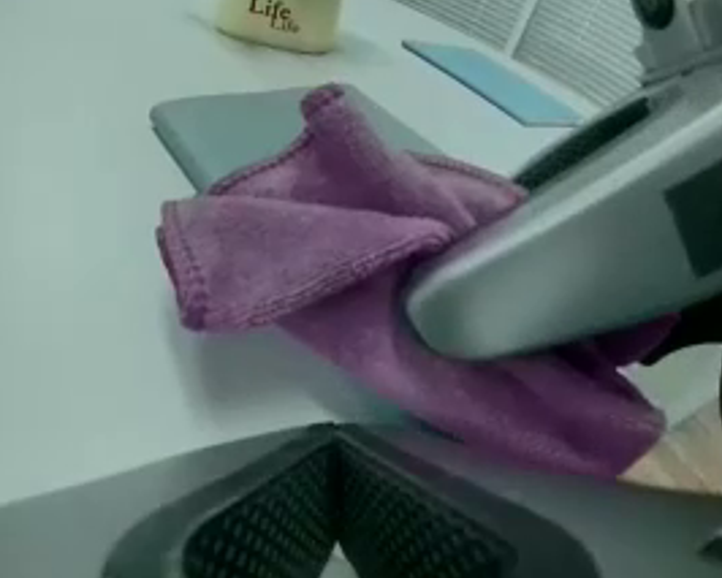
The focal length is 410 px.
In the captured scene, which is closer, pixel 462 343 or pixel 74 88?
pixel 462 343

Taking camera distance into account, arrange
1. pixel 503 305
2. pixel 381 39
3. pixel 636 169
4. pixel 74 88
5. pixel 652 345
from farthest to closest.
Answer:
pixel 381 39 → pixel 74 88 → pixel 652 345 → pixel 503 305 → pixel 636 169

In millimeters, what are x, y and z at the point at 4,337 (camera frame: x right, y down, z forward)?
(-111, 20, 104)

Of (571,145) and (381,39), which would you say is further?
(381,39)

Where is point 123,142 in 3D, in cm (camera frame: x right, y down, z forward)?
(-12.3, -7.3, 18.2)

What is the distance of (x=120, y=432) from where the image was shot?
0.10 meters

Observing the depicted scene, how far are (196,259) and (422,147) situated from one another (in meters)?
0.18

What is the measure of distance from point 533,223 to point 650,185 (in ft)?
0.09

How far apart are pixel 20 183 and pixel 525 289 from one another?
7.87 inches

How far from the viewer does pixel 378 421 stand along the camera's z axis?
0.13 meters

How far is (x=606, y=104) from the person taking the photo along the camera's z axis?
99.3 cm

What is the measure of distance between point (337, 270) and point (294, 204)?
22 mm

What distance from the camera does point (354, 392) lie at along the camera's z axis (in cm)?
13.6

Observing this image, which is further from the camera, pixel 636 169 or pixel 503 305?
pixel 503 305

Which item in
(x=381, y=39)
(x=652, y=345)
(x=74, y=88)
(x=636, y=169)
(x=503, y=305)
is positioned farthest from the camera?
(x=381, y=39)

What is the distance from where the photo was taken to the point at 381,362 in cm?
11.9

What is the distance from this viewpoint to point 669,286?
0.09 meters

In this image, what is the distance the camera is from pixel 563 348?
12.1cm

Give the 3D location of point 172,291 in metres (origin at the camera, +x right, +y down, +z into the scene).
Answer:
(-0.067, 0.002, 0.138)

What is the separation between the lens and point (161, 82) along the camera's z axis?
236 mm

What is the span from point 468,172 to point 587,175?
0.03 m

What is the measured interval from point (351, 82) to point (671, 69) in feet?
0.88

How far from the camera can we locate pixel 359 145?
0.352 feet
